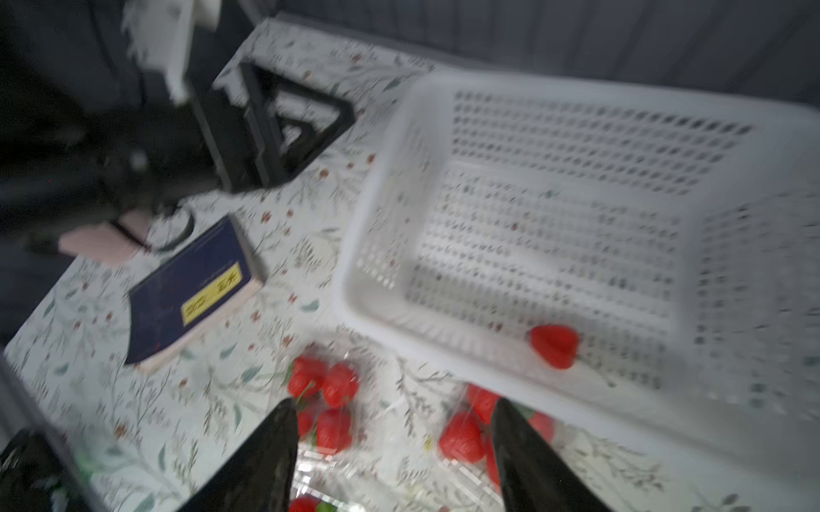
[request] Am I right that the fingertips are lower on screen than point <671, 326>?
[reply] yes
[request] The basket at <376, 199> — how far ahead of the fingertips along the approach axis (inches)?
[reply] 7.8 inches
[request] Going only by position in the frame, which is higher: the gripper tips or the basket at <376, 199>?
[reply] the basket at <376, 199>
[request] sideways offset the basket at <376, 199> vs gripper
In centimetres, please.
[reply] 2.2 centimetres to the left
